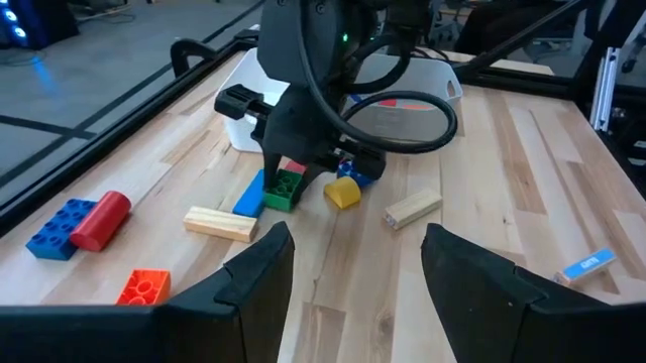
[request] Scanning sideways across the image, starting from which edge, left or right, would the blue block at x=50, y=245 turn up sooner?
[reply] left
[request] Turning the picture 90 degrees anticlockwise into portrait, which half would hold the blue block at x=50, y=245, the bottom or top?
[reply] bottom
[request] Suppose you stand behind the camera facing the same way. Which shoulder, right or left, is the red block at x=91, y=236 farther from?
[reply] right
